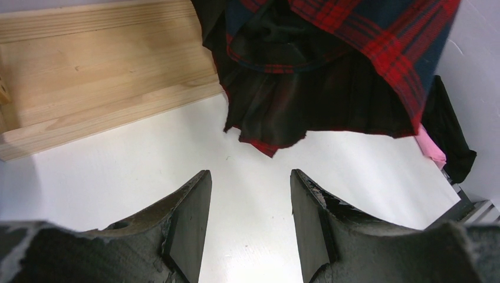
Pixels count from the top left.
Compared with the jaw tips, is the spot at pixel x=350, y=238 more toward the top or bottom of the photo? bottom
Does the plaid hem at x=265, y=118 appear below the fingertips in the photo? no
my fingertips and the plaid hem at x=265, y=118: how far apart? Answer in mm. 217 mm
